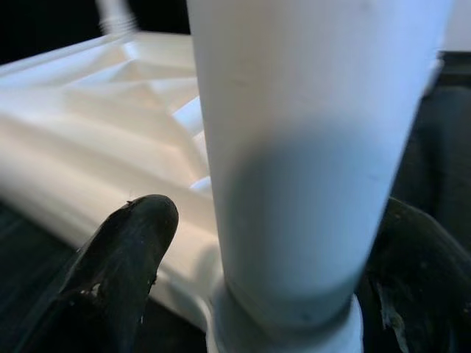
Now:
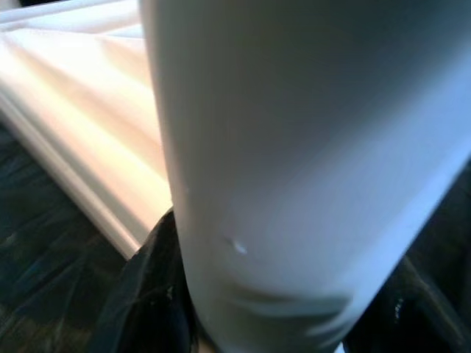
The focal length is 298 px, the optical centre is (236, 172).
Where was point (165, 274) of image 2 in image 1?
on the gripper
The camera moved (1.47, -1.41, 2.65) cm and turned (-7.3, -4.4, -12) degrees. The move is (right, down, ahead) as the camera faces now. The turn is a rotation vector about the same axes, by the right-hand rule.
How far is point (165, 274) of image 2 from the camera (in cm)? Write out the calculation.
In image 1: it moves with the camera, so can't triangulate
Depth ≈ 6.0 cm
